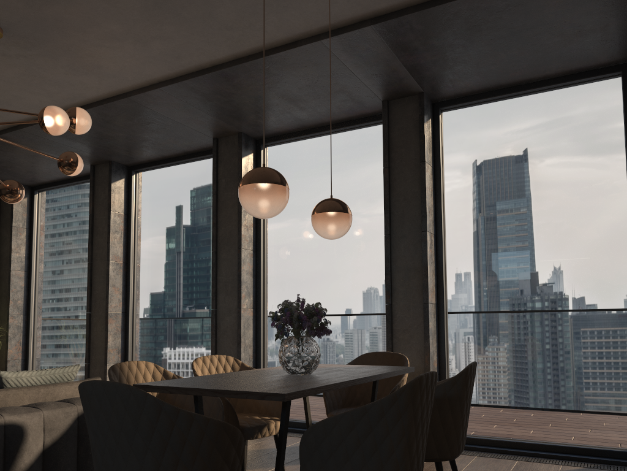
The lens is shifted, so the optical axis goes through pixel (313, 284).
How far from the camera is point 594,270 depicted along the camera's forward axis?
4.17m

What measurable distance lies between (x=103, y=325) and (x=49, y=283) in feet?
5.03

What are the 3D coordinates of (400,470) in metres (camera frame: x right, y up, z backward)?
(0.31, -0.66, -1.93)

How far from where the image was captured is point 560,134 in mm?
4351

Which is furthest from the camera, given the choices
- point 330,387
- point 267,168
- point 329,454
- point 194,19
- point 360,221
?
point 360,221

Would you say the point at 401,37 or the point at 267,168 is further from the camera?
the point at 401,37

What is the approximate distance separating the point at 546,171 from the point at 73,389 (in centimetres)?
386

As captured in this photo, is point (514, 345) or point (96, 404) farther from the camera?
point (514, 345)

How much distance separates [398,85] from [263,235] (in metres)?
2.05

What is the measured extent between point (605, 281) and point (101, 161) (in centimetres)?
552

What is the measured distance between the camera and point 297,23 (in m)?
3.66

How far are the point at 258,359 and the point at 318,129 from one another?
2.40 m

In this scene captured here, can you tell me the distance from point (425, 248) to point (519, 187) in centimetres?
92

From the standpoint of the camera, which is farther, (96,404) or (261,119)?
(261,119)

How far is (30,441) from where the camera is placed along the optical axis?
278 cm

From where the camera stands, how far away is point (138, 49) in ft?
13.1

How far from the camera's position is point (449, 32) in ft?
12.1

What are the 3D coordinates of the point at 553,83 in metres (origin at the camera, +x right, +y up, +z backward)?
(1.93, 1.63, -4.36)

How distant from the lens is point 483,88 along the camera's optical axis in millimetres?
4556

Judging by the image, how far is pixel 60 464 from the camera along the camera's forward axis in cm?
292

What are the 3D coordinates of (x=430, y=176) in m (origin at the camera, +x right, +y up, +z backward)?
(1.01, 0.93, -4.67)

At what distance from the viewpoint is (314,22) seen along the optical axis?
12.0 feet

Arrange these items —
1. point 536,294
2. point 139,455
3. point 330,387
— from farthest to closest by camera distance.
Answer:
point 536,294
point 330,387
point 139,455
